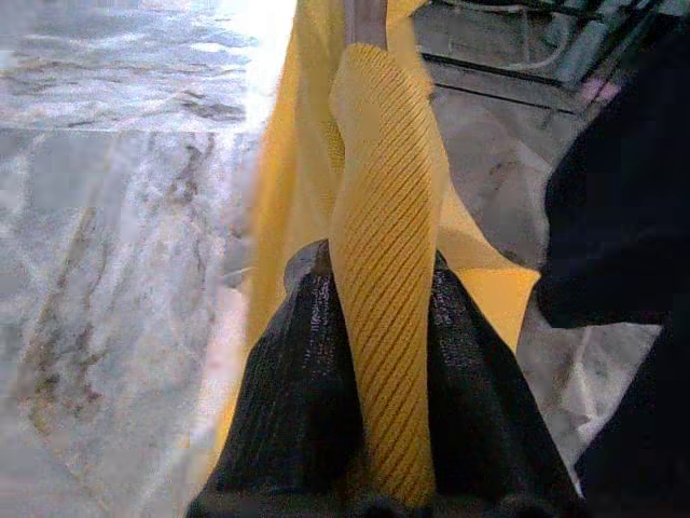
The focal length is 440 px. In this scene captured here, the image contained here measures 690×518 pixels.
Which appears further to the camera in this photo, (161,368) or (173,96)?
(173,96)

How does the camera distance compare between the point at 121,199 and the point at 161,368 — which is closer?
the point at 161,368

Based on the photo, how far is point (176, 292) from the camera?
2.808 ft

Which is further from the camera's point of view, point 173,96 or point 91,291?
point 173,96

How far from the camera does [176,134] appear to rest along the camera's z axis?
111.2cm

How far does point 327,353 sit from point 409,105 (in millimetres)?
43

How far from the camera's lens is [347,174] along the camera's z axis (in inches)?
2.76

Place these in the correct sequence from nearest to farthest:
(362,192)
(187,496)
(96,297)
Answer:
(362,192) < (187,496) < (96,297)

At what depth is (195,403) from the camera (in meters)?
0.742

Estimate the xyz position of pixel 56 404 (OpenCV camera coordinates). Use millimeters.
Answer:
(-474, 246, 718)

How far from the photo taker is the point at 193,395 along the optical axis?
749mm

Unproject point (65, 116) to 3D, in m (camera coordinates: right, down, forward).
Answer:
(-0.711, -0.351, 1.110)

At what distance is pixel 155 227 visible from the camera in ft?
3.085

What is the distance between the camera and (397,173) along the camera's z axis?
0.066 metres

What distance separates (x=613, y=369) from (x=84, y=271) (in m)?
1.068

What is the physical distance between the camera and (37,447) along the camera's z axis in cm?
68.0

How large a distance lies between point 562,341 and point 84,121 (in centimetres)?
123.5

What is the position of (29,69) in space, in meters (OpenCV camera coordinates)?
(-0.868, -0.508, 1.205)

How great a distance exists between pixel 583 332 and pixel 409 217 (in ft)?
3.247

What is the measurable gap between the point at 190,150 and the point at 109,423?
0.650 m

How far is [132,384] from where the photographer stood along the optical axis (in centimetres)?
74.7

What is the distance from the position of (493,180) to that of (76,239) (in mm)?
977

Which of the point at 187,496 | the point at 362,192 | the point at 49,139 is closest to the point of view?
the point at 362,192
